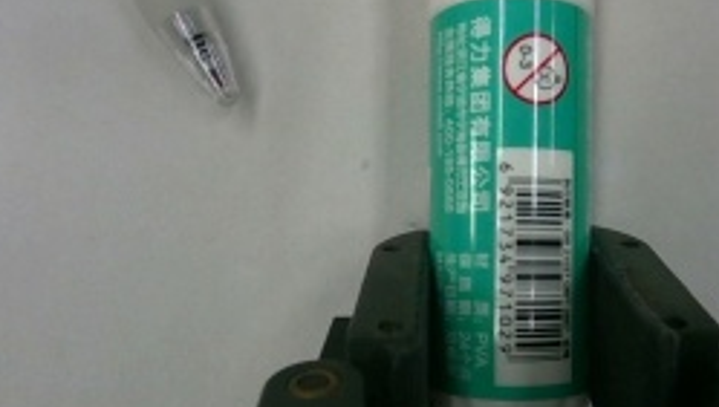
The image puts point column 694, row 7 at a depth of 10.7 cm.
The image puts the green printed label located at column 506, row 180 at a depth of 7.8 cm.
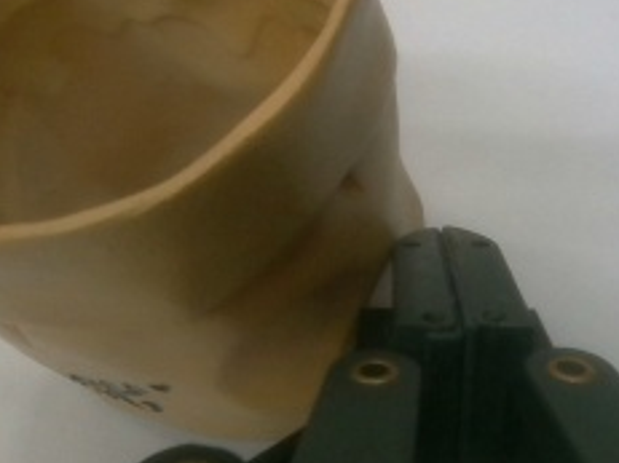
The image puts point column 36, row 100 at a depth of 10.4 cm.
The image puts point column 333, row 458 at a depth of 5.5 cm.
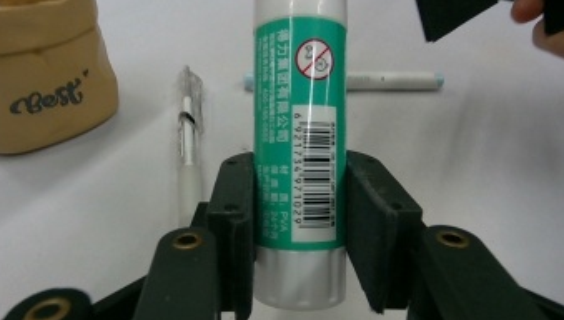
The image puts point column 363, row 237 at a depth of 7.7 cm.
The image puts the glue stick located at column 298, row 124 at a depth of 8.0 cm.
